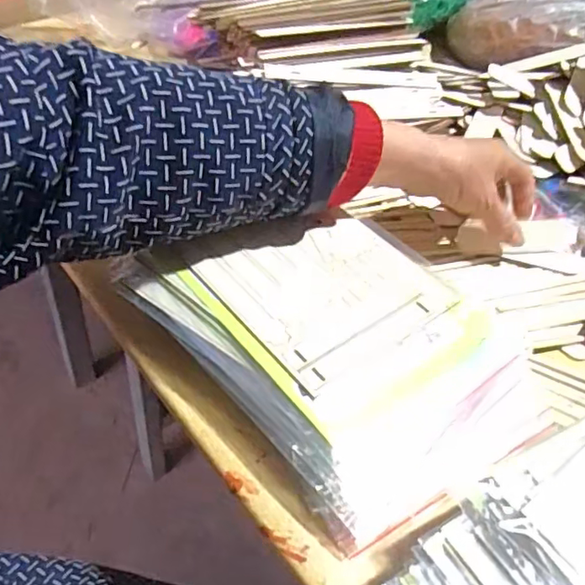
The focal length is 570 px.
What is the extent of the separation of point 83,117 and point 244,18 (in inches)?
14.74

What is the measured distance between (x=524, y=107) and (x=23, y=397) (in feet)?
3.326

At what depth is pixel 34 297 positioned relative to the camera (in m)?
1.170

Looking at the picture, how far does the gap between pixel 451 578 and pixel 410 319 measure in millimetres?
153

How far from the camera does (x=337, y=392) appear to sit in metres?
0.323

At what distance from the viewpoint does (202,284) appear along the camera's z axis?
1.234 feet

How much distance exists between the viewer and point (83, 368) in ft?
3.779

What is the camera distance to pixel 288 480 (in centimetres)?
33.5

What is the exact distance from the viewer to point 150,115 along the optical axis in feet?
1.010

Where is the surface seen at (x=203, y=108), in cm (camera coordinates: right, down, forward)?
(-5.1, -10.6, 32.5)

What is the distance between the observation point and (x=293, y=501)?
32.6 cm

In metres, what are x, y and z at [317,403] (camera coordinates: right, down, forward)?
(0.014, 0.062, 0.318)

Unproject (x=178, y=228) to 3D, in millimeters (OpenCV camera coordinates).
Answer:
(-70, -40, 350)

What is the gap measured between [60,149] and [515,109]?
20.20 inches

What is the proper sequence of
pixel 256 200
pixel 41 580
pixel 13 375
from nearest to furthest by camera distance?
1. pixel 256 200
2. pixel 41 580
3. pixel 13 375

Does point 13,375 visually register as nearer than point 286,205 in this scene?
No

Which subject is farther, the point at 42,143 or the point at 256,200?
the point at 256,200

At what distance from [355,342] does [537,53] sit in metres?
0.533

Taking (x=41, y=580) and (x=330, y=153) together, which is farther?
(x=41, y=580)

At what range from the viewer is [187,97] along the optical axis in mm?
319

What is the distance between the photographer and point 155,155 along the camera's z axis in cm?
31.8

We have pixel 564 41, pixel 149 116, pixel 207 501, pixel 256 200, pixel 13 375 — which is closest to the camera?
pixel 149 116

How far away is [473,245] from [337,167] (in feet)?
0.596
